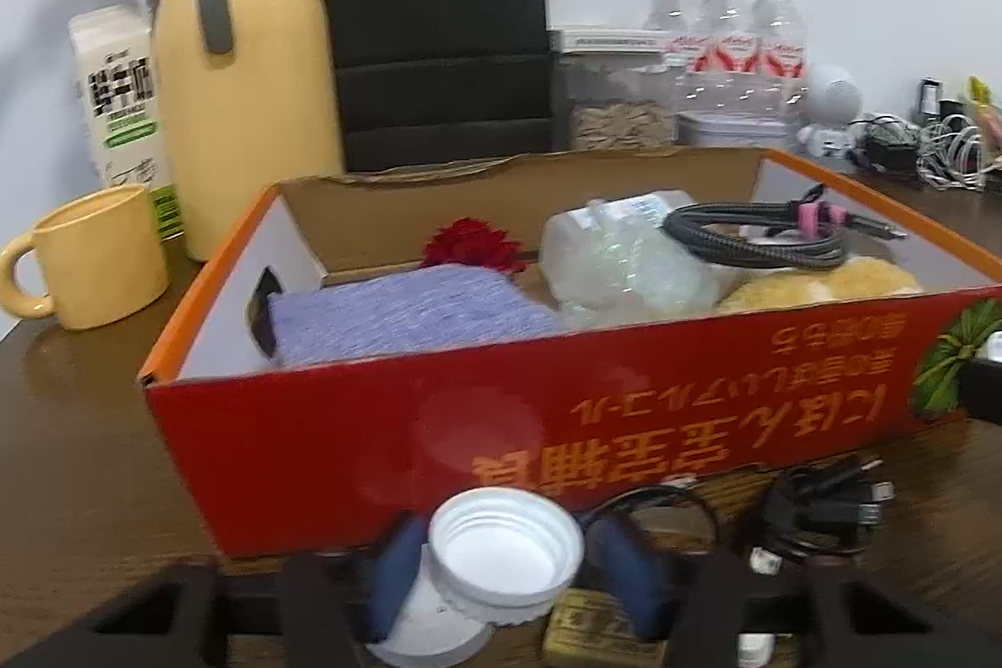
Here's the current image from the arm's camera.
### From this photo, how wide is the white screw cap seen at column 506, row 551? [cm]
around 4.0 cm

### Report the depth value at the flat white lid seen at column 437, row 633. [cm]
around 15.1 cm

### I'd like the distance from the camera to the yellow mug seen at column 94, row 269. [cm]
around 32.8 cm

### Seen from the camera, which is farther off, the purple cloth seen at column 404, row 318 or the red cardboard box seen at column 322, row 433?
the purple cloth

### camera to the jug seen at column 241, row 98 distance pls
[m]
around 0.358 m

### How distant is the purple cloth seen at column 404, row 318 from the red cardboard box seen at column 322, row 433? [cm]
around 8.4 cm

